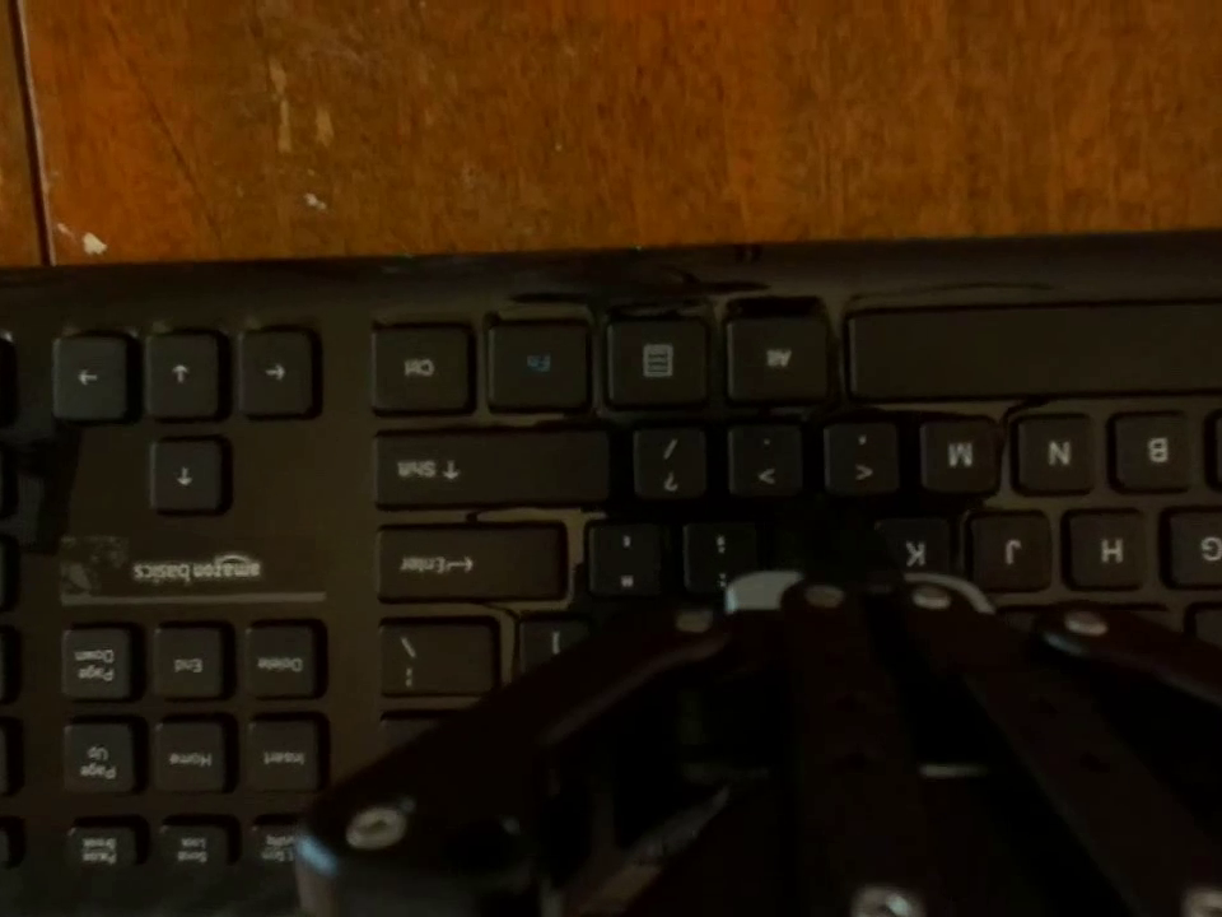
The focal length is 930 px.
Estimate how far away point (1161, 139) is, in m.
0.194
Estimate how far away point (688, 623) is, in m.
0.119
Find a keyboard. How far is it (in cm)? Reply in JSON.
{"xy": [253, 498], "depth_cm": 19.0}
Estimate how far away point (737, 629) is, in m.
0.126
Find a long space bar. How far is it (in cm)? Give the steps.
Location: (978, 352)
Opposite edges: (1144, 305), (1146, 392)
Size in pixels = √((1146 - 1144)² + (392 - 305)²) = 87 px
Real size ≈ 1.7 cm
Distance = focal length · real size / size in pixels = 930 · 1.7 / 87 = 18.2 cm
